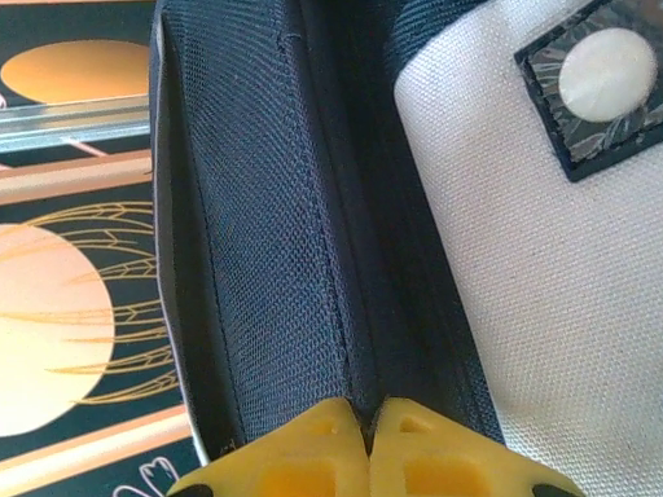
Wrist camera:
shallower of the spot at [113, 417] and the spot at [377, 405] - the spot at [377, 405]
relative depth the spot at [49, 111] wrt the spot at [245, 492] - 24.0in
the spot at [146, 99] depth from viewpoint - 27.7in
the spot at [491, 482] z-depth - 2.5in
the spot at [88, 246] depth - 27.2in
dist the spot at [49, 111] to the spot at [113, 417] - 15.9in
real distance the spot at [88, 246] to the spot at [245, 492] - 27.6in
